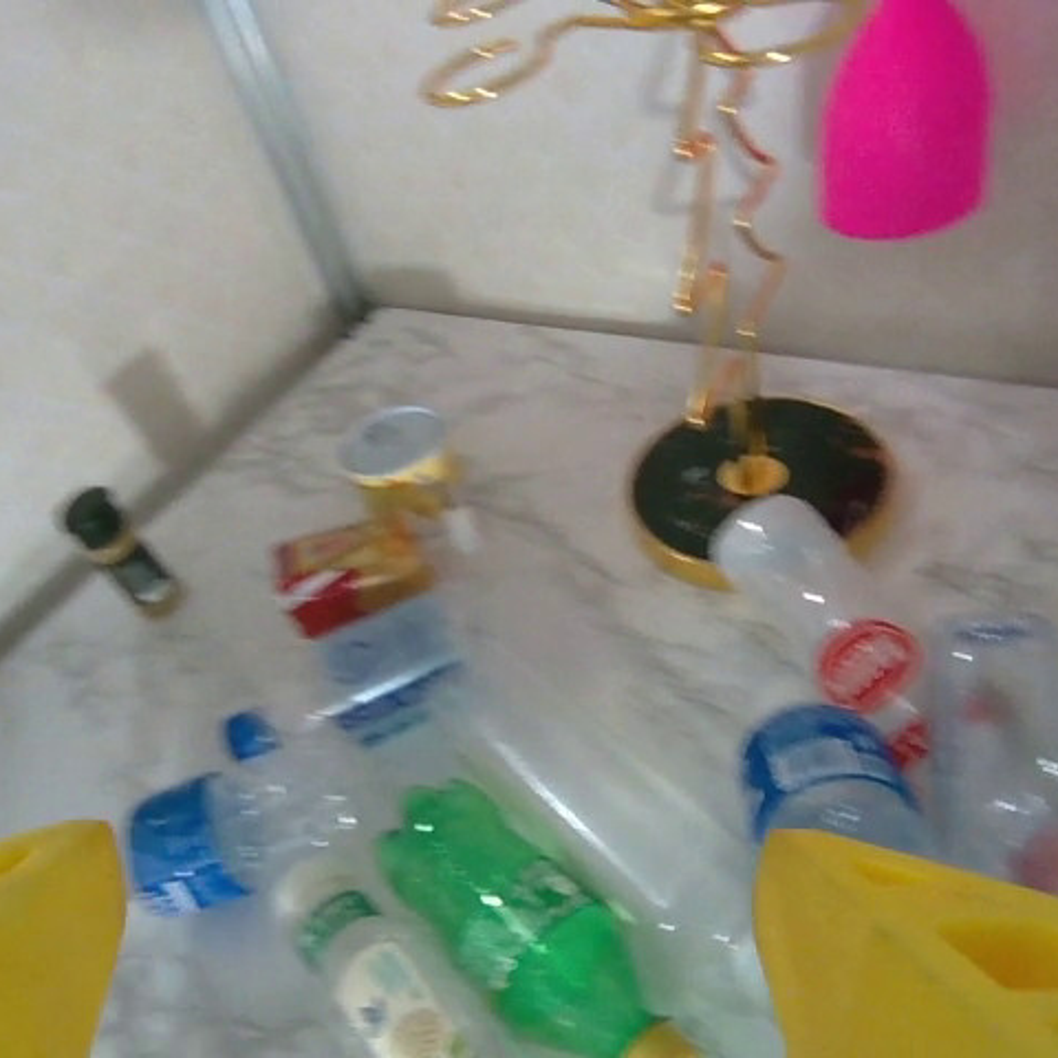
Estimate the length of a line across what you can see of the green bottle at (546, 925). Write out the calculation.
Real size ~ 5.7 cm
Opposite edges: (477, 985), (586, 892)
Size in the image = sqrt((586 - 477)**2 + (985 - 892)**2) = 143 px
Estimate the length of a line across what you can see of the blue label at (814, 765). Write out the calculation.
Real size ~ 5.8 cm
Opposite edges: (743, 780), (887, 750)
Size in the image = sqrt((887 - 743)**2 + (780 - 750)**2) = 147 px
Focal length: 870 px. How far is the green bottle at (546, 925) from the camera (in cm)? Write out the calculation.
Depth = focal length * real size / size in the image = 870 * 5.7 / 143 = 34.7 cm
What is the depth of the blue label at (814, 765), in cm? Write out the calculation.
Depth = focal length * real size / size in the image = 870 * 5.8 / 147 = 34.3 cm
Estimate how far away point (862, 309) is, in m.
0.598
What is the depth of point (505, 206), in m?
0.724
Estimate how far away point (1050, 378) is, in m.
0.552
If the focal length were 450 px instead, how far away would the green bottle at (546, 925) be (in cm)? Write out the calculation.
Depth = focal length * real size / size in the image = 450 * 5.7 / 143 = 17.9 cm
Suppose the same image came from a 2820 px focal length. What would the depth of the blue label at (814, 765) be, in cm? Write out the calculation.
Depth = focal length * real size / size in the image = 2820 * 5.8 / 147 = 111.3 cm
